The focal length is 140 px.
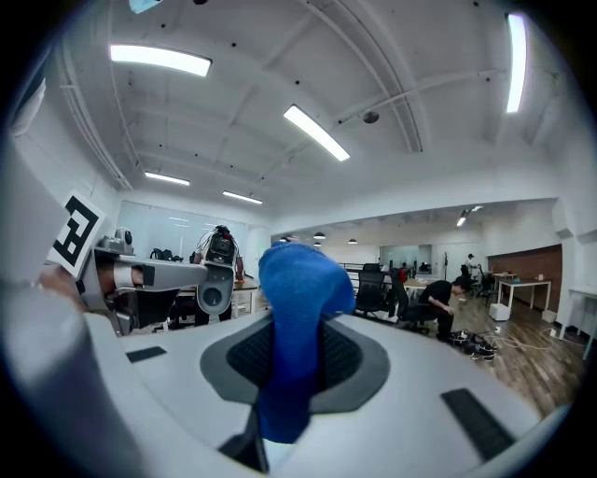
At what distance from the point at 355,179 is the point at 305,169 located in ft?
4.845

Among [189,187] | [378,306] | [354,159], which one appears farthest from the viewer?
[189,187]

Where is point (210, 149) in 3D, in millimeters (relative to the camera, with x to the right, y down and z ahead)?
(-2316, -2304, 2880)

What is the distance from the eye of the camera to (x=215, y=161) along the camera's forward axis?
3343mm

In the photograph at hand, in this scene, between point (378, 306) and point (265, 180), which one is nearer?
point (378, 306)

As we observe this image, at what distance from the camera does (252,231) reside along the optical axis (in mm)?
5255

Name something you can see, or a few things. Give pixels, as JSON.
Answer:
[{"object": "cloth", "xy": [296, 309]}]

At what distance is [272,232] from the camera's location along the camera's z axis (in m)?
5.696

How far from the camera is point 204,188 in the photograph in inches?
156.34

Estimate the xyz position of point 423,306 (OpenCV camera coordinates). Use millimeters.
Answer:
(1779, 969, 1522)

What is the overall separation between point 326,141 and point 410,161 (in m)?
1.995

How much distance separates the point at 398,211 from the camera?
2.431m

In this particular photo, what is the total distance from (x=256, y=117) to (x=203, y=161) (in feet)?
7.013

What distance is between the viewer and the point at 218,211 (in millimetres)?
4343

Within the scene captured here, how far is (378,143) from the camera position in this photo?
2450 mm

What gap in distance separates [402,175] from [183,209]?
5.911 meters

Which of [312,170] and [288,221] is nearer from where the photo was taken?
[312,170]

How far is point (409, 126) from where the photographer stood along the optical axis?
1.708 m
